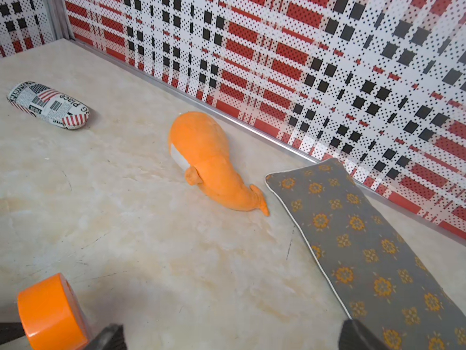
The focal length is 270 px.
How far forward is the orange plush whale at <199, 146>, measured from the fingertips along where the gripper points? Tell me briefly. 0.373 m from the fingertips.
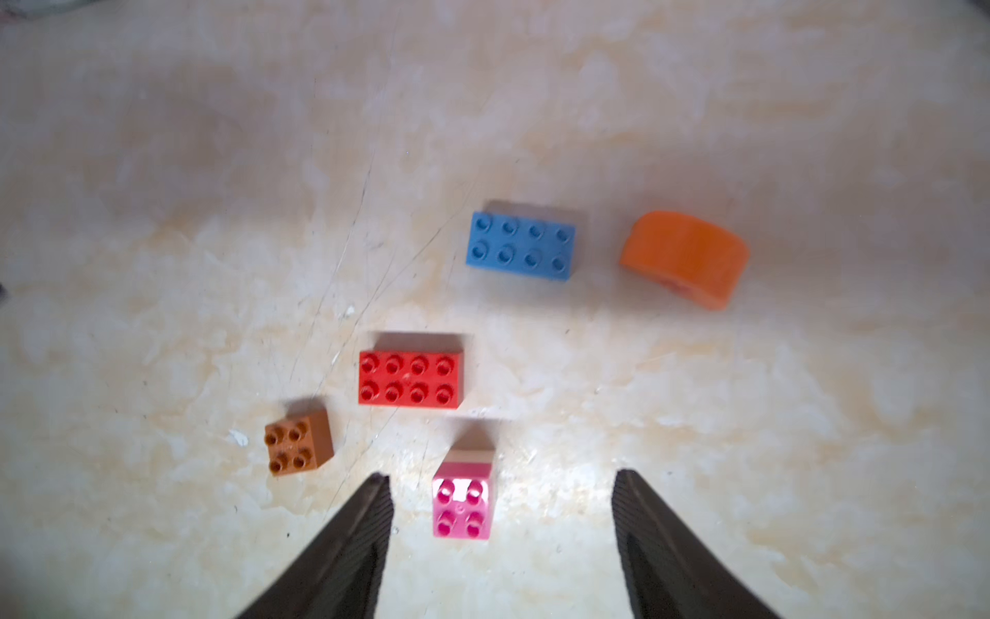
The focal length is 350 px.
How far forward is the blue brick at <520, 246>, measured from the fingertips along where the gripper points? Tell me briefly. 0.142 m from the fingertips.
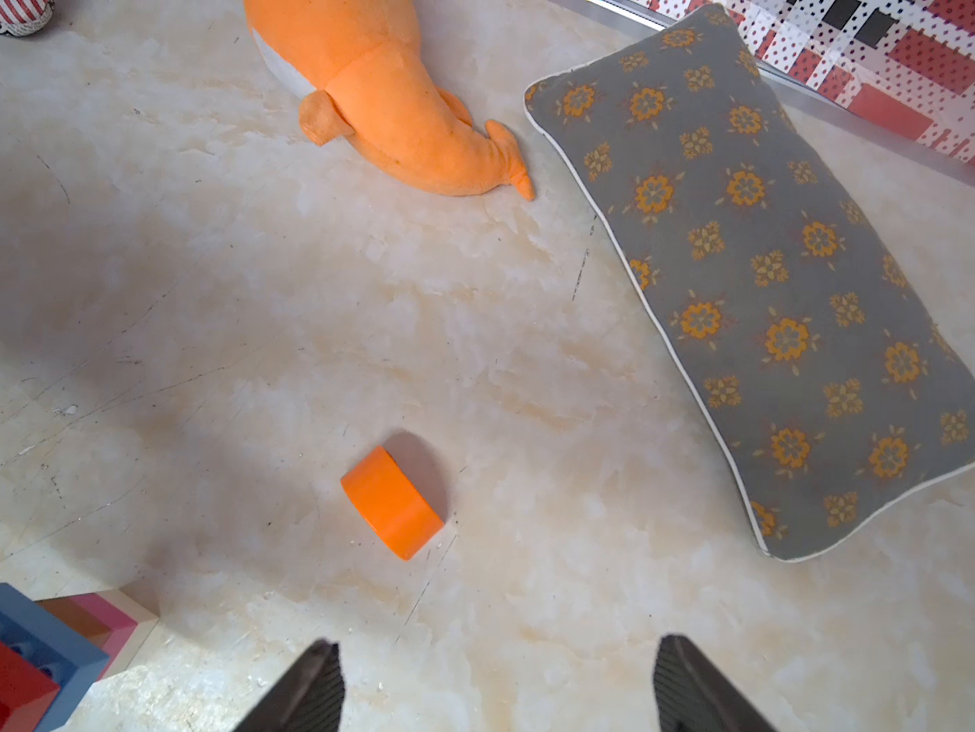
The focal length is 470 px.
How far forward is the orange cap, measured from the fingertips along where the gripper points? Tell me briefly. 0.156 m from the fingertips.
